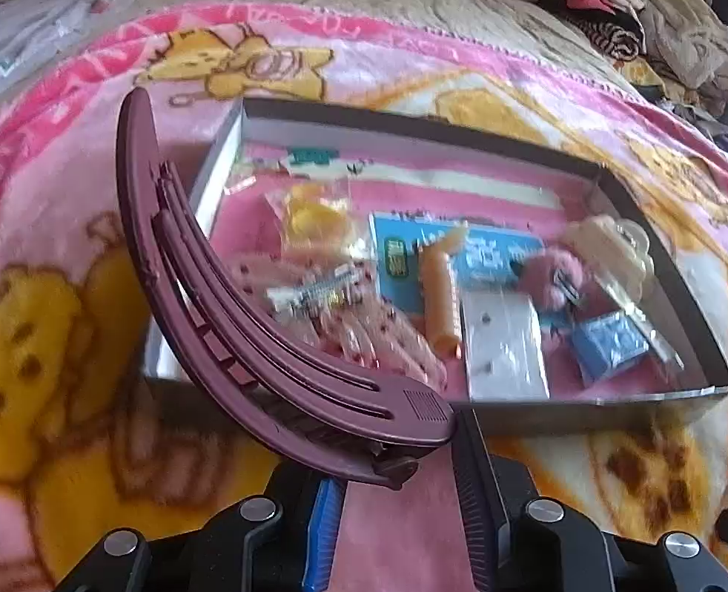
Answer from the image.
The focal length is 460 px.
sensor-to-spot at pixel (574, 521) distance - 2.7 in
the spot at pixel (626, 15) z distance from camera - 47.0 in
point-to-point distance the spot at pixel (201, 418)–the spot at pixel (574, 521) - 5.6 in
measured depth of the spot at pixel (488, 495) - 3.2 in
